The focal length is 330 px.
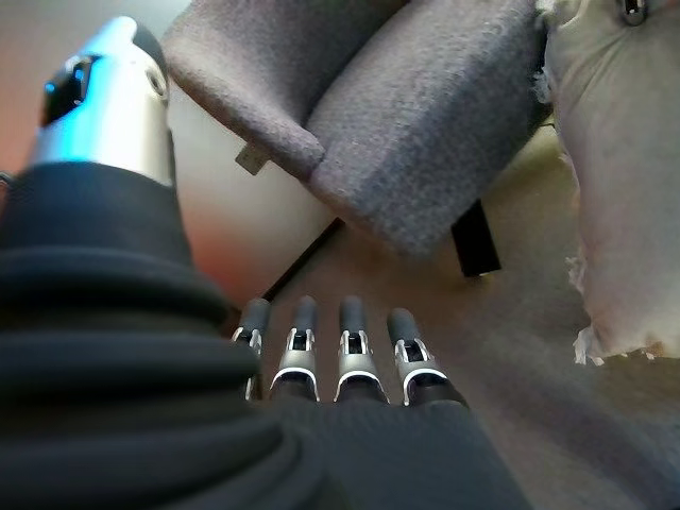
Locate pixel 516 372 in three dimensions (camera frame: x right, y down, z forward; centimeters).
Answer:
(30.6, 20.9, 52.1)

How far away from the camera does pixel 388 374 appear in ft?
2.245

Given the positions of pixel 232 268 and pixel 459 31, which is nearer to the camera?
pixel 459 31

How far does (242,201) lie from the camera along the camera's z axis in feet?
3.701

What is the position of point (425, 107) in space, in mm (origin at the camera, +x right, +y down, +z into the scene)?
(141, -166, 437)

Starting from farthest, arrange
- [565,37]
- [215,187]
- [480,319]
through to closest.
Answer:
[215,187] > [480,319] > [565,37]

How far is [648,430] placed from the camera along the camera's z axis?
0.388 metres

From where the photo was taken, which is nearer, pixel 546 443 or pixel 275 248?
pixel 546 443

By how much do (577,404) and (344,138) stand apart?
501 mm

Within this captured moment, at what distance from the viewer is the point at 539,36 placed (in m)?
0.417

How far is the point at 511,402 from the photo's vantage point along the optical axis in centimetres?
50.1

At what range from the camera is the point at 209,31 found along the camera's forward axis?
0.775 meters

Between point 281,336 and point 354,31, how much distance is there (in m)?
0.881

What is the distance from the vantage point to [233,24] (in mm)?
812

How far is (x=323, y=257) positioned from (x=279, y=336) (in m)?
0.295

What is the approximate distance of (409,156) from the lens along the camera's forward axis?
0.431 m

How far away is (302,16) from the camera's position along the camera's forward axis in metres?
0.852

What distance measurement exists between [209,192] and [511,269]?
0.870 meters

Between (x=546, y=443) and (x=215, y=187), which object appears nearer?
(x=546, y=443)

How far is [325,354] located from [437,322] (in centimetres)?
30.6

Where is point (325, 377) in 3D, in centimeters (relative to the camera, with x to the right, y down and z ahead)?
(2.1, 33.8, 79.9)

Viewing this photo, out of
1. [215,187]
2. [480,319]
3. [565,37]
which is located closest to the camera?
[565,37]

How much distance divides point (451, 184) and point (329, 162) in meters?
0.201
